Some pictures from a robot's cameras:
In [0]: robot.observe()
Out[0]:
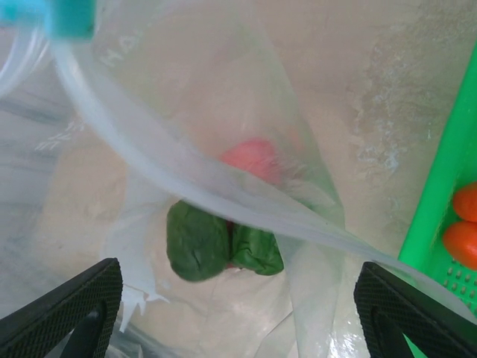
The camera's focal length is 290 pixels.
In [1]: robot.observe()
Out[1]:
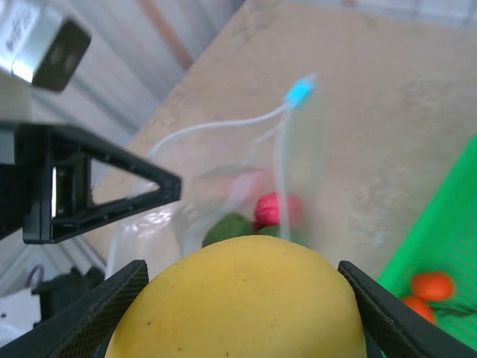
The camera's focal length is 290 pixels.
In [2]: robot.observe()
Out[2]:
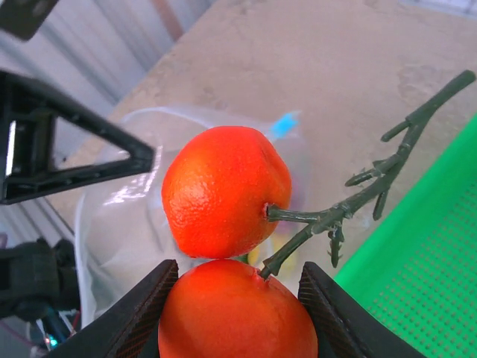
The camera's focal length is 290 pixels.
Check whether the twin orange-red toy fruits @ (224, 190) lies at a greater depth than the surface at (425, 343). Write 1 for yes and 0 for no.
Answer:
0
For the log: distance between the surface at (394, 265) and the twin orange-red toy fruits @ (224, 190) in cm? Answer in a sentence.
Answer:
The surface at (394, 265) and the twin orange-red toy fruits @ (224, 190) sit about 36.5 centimetres from each other.
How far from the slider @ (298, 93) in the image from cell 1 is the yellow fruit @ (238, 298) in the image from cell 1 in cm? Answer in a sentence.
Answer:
The Euclidean distance from the yellow fruit @ (238, 298) in the image from cell 1 to the slider @ (298, 93) in the image from cell 1 measures 11.4 centimetres.
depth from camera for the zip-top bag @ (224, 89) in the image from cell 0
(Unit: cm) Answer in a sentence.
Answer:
The zip-top bag @ (224, 89) in the image from cell 0 appears at a camera distance of 40.9 centimetres.
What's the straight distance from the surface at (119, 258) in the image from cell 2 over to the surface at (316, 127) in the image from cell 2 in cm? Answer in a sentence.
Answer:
The direct distance between the surface at (119, 258) in the image from cell 2 and the surface at (316, 127) in the image from cell 2 works out to 38.2 centimetres.
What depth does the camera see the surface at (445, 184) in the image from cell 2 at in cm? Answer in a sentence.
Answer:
The distance from the camera to the surface at (445, 184) in the image from cell 2 is 33.7 centimetres.
